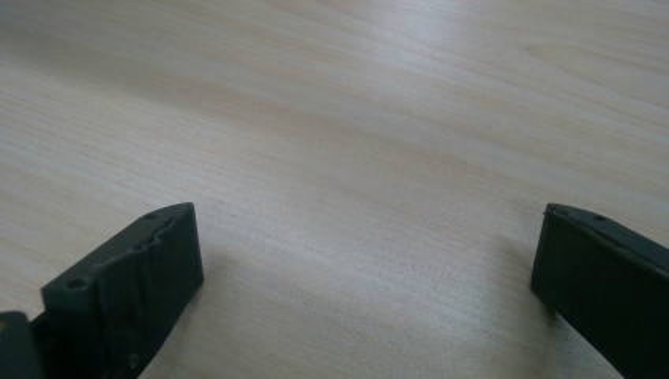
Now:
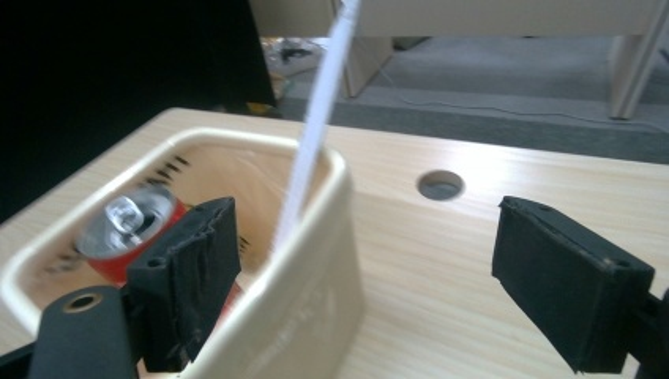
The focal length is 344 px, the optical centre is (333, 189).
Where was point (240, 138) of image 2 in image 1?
out of view
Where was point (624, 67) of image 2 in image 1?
out of view
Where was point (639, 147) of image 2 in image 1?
out of view
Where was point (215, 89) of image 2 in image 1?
out of view
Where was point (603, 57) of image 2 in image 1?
out of view
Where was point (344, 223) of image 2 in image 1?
out of view
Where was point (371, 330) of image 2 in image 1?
out of view
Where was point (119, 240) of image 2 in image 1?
out of view
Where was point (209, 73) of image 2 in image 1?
out of view
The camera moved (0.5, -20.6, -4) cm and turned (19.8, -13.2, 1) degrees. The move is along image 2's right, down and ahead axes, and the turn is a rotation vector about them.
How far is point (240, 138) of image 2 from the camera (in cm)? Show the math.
In image 1: out of view, so can't triangulate
Depth ≈ 25.1 cm
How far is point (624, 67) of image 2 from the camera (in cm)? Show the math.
In image 1: out of view, so can't triangulate
Depth ≈ 134.8 cm
